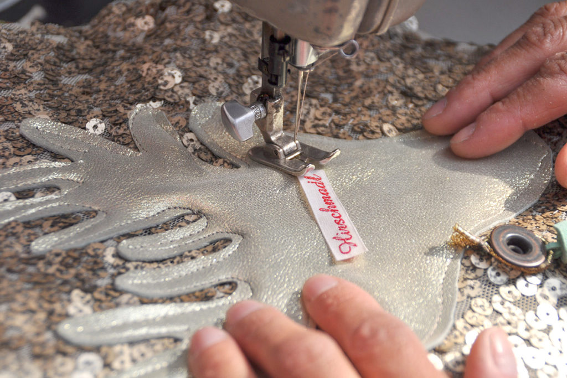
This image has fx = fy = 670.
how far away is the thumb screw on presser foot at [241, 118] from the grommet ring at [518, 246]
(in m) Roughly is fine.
0.11

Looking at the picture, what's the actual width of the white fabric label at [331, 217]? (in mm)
11

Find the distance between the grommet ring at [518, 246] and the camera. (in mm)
242

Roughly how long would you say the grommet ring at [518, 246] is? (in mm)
22

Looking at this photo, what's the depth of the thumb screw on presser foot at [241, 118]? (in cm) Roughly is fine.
23

